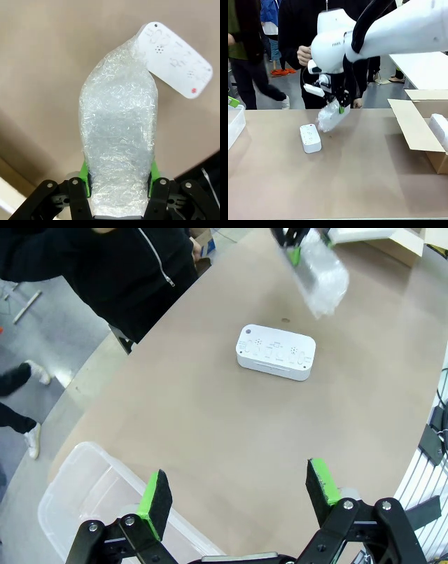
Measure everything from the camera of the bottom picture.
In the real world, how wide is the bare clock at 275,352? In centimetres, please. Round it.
Close to 8 cm.

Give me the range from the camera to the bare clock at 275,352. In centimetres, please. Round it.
I'd estimate 42 cm.

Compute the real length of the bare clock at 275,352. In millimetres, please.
Around 136 mm long.

